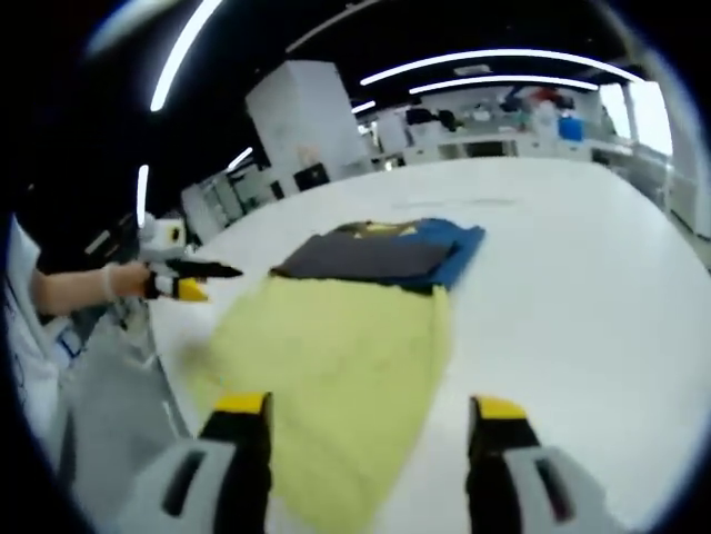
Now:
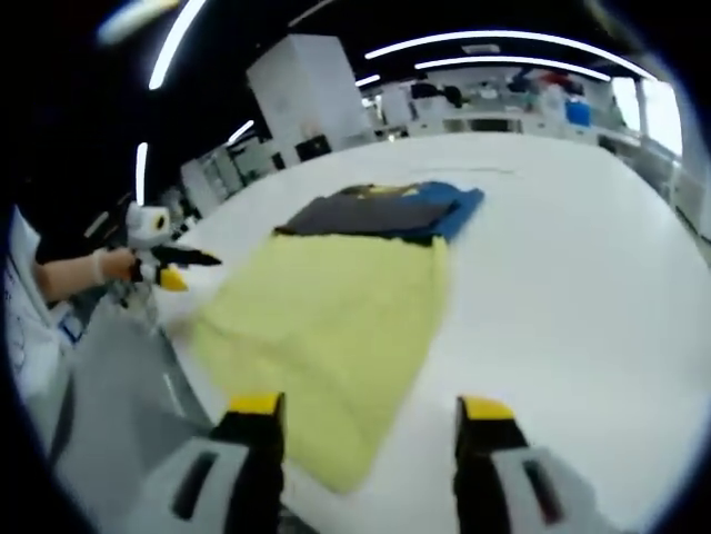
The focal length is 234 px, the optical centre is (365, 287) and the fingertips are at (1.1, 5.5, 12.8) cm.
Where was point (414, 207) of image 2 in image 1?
[413, 250]
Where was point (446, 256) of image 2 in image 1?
[447, 306]
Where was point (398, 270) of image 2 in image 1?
[397, 322]
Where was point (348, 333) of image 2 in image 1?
[345, 392]
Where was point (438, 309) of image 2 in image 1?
[439, 367]
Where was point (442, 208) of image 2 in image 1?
[442, 251]
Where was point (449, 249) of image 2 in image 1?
[450, 298]
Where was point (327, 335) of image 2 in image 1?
[324, 393]
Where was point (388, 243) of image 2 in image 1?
[386, 290]
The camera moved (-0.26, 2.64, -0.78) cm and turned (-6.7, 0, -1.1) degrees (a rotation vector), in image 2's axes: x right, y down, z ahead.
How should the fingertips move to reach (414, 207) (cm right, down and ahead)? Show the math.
In image 1: (413, 250)
Lens distortion: too large to triangulate
Depth by eye ≈ 32.2 cm
Right of the camera ≈ 7.2 cm
Down from the camera ≈ -11.7 cm
From the fingertips = (right, down, depth) - fingertips = (7.2, -11.7, 32.2) - (1.1, 5.5, 12.8) = (6.1, -17.2, 19.4) cm
Would the fingertips close on that exact spot? no
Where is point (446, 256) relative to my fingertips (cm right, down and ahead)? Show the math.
In image 1: (447, 306)
Lens distortion: too large to triangulate
Depth by eye ≈ 22.5 cm
Right of the camera ≈ 8.1 cm
Down from the camera ≈ -3.2 cm
From the fingertips = (right, down, depth) - fingertips = (8.1, -3.2, 22.5) - (1.1, 5.5, 12.8) = (7.0, -8.7, 9.7) cm
Would the fingertips close on that exact spot? no
